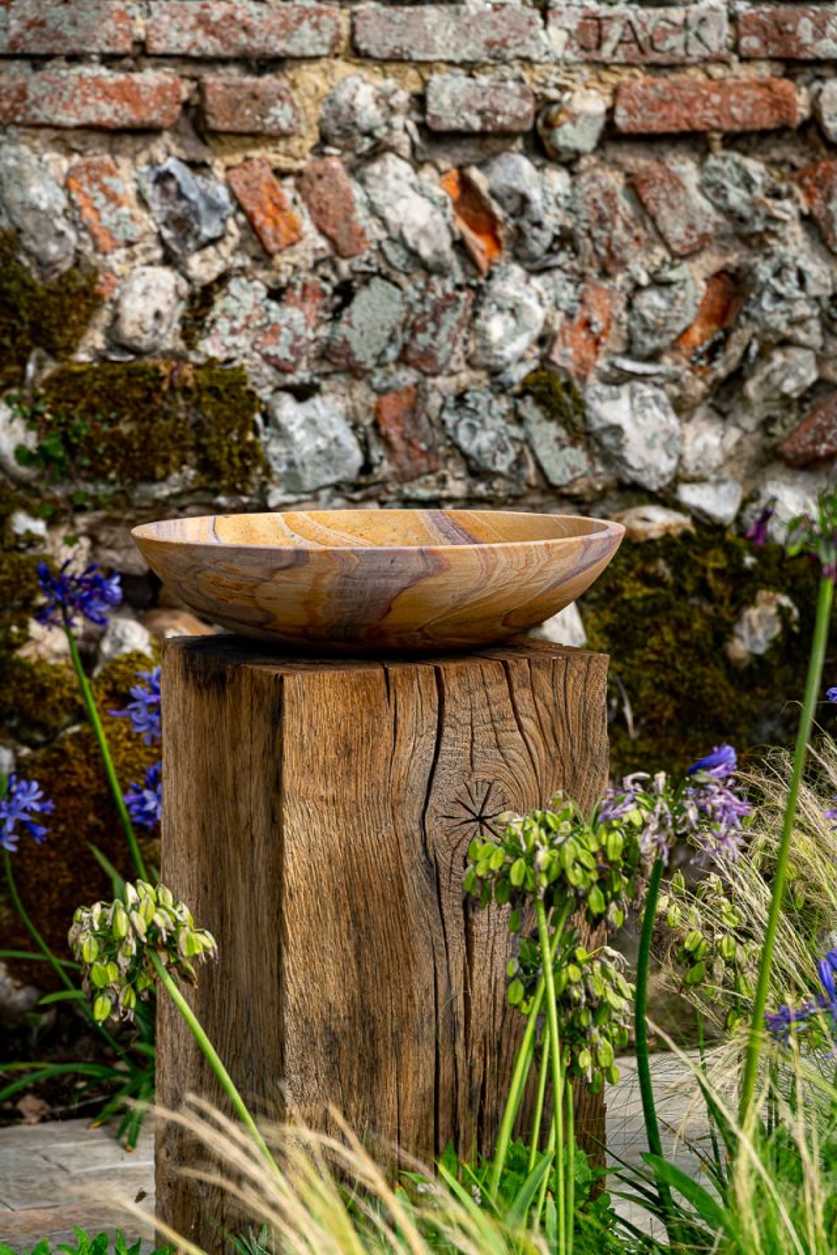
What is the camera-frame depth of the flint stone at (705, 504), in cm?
333.6
